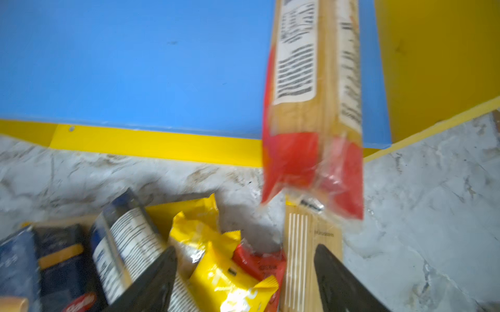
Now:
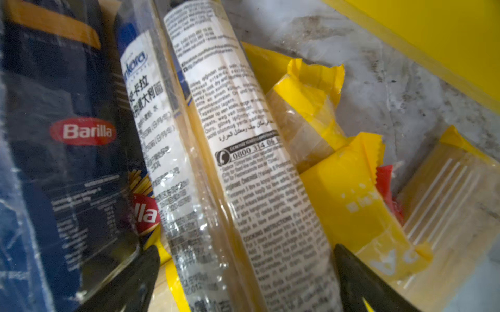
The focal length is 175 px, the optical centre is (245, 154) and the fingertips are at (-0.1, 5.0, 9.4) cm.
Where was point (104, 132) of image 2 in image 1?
[89, 300]
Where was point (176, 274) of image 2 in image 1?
out of view
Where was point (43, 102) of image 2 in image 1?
[56, 302]
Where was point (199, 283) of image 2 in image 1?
out of view
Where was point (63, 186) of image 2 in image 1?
out of view
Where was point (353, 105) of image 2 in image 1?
[234, 204]
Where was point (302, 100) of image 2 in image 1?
[182, 235]
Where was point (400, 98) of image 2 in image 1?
[257, 189]
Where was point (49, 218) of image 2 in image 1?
out of view
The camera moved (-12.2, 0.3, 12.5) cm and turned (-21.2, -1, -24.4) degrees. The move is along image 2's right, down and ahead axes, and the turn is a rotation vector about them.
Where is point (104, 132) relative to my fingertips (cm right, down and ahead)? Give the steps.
Match in image 1: (89, 300)
Lens distortion: small, but non-square pixels can throw off triangulation
Estimated depth ≈ 11.4 cm
Right of the camera = (x − centre x) × depth / focal length = (104 − 245) × 11.4 / 175 = -9.2 cm
Down from the camera = (y − centre y) × depth / focal length = (132 − 154) × 11.4 / 175 = -1.4 cm
Offset = (right, down, depth) − fingertips = (-9.2, -1.4, 11.4) − (-0.1, 5.0, 9.4) = (-9.1, -6.4, 2.0) cm
Would the fingertips close on that exact spot? no
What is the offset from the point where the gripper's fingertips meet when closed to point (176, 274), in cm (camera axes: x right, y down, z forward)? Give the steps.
Match in image 1: out of view, so can't triangulate
Estimated depth ≈ 11.8 cm
Right of the camera ≈ -4.7 cm
Down from the camera ≈ 7.5 cm
Offset = (right, down, depth) − fingertips = (-4.7, 7.5, 11.8) − (-0.1, 5.0, 9.4) = (-4.6, 2.5, 2.4) cm
Would the fingertips close on that exact spot? no
